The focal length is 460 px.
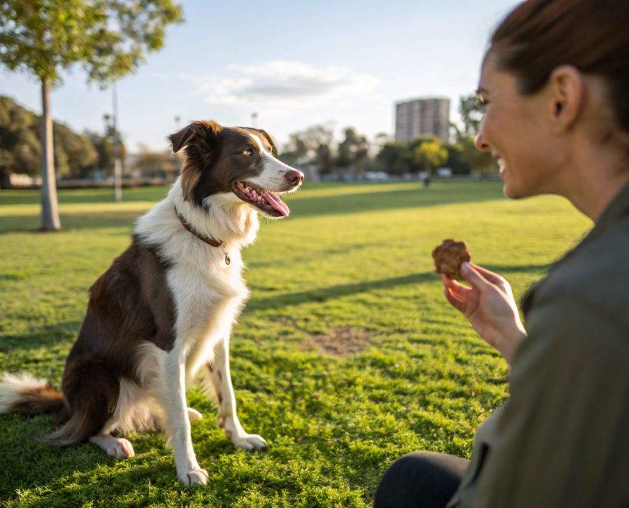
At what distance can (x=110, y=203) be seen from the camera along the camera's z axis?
33531 mm

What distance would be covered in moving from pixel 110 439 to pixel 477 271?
10.0 ft

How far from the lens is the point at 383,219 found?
21.2 m

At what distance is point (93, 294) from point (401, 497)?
2928mm

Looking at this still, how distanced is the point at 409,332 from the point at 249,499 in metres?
3.66

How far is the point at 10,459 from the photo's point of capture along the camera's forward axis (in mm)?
3295

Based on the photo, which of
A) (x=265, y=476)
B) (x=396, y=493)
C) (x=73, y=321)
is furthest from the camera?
(x=73, y=321)

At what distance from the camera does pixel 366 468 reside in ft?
10.5

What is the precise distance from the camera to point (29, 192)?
167 feet

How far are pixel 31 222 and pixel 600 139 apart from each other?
23023 millimetres

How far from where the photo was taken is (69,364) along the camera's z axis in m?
3.42

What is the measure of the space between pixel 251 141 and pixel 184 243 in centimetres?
102

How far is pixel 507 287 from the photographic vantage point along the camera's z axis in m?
1.75

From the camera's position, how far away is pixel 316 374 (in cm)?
480

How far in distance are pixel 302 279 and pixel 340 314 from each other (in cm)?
234

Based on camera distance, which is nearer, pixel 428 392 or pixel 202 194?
pixel 202 194

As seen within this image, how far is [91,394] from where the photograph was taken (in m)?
3.30

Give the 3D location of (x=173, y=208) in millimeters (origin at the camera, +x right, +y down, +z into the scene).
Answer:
(-1102, -353, 3588)

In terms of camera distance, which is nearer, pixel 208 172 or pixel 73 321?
pixel 208 172

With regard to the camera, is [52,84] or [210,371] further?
[52,84]

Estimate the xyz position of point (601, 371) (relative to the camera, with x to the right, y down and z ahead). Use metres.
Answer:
(0.45, 0.19, 0.72)

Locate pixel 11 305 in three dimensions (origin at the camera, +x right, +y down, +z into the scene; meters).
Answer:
(-4.80, 0.81, 7.27)

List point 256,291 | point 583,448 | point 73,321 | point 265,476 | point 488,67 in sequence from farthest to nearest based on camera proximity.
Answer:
1. point 256,291
2. point 73,321
3. point 265,476
4. point 488,67
5. point 583,448
